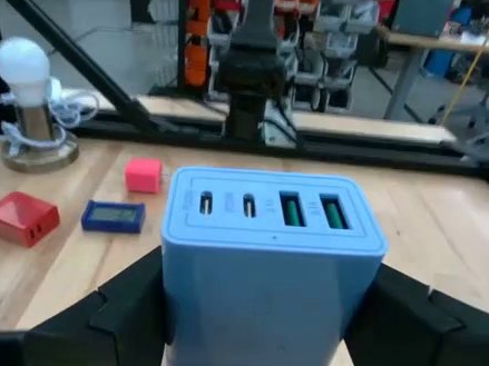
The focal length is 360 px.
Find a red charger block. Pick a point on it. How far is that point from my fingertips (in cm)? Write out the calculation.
Where the fingertips would meet: pixel (249, 260), depth ≈ 10.9 cm
Red charger block: pixel (20, 218), depth ≈ 35.0 cm
Ahead = object depth - fingertip depth = 35.0 - 10.9 = 24.1 cm
Right of the fingertips ≈ -19.9 cm
Down from the fingertips ≈ 0.1 cm
Straight-line distance = sqrt(ahead^2 + right^2 + down^2) = sqrt(24.1^2 + (-19.9)^2 + 0.1^2) = 31.3 cm
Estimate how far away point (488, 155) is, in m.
0.533
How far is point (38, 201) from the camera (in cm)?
37.1
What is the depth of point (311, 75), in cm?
202.1
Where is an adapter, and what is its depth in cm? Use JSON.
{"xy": [275, 246], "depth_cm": 6.9}
